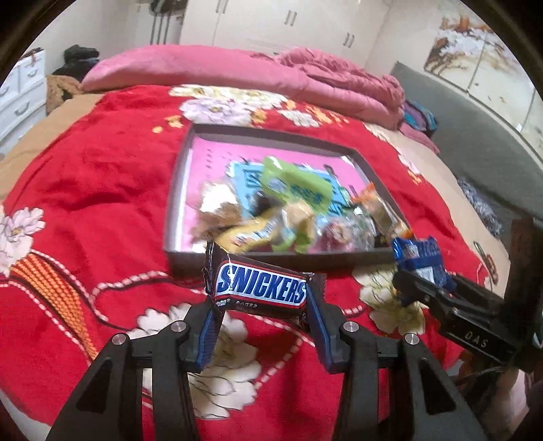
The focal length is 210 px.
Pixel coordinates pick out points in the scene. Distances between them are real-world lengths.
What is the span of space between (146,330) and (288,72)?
800 mm

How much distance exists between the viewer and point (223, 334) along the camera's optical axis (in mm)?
144

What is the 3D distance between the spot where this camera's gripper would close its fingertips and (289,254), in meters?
0.05

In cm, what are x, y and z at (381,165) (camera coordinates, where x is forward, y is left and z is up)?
(39.8, -25.3, 15.0)

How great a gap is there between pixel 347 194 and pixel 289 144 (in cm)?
12.8

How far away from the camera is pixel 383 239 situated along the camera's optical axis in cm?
23.5

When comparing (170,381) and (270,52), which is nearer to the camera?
(170,381)

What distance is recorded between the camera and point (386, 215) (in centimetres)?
21.8

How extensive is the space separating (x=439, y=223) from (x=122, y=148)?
608 millimetres

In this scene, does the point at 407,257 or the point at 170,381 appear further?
the point at 407,257

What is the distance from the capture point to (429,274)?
5.67 inches

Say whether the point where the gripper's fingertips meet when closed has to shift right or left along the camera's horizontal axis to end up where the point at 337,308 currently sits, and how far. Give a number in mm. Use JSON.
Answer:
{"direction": "right", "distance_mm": 33}

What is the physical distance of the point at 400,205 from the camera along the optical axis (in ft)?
1.09

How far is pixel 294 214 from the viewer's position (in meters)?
0.18

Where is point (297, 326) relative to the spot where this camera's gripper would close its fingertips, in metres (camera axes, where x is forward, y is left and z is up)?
(0.034, -0.025, -0.045)

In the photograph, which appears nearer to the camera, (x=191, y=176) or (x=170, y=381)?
(x=170, y=381)

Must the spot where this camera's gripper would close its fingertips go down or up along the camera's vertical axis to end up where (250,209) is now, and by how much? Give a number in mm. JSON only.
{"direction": "up", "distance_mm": 59}

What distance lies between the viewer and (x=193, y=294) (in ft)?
0.49

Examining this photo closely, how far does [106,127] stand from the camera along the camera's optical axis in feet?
0.85

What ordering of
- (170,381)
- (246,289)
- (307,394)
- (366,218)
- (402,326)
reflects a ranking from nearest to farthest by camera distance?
(170,381)
(246,289)
(307,394)
(402,326)
(366,218)

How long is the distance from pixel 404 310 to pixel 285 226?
17.4cm

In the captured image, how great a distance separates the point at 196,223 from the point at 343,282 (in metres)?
0.16

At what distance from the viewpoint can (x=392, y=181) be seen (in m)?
0.36

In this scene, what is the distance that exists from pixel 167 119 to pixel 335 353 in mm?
402

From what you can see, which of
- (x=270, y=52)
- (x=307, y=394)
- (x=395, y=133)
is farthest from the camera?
(x=270, y=52)

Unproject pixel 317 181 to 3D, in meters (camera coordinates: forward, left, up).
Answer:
(0.203, -0.050, 0.051)

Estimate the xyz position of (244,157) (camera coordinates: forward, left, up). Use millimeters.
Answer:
(292, 34, 110)
